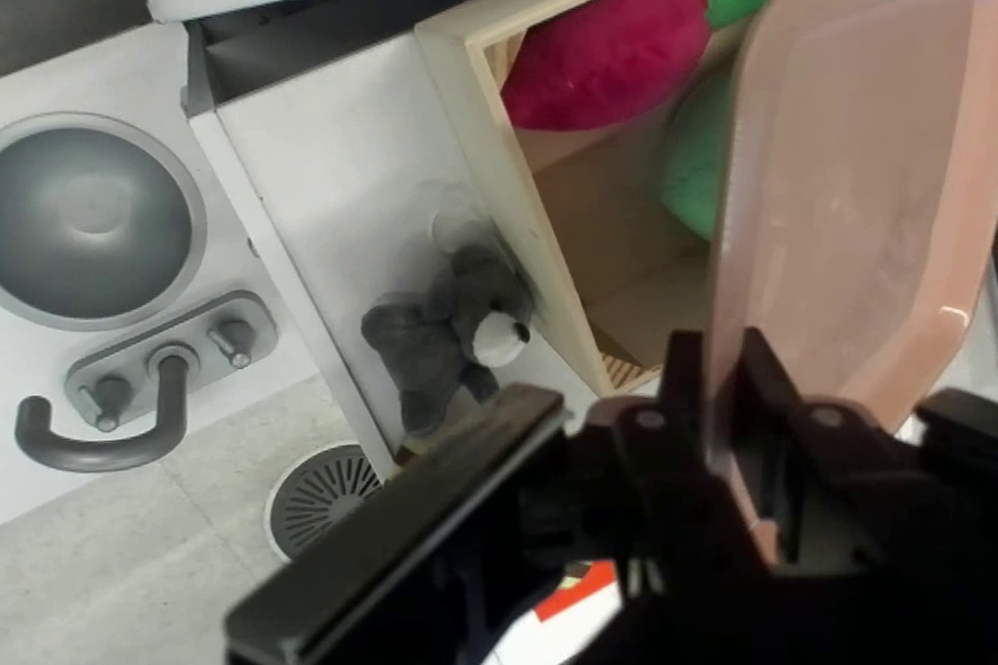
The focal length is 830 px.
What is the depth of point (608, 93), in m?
0.254
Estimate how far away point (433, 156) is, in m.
0.291
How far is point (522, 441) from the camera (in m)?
0.116
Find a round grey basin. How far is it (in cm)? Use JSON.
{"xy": [79, 217], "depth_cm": 61.6}
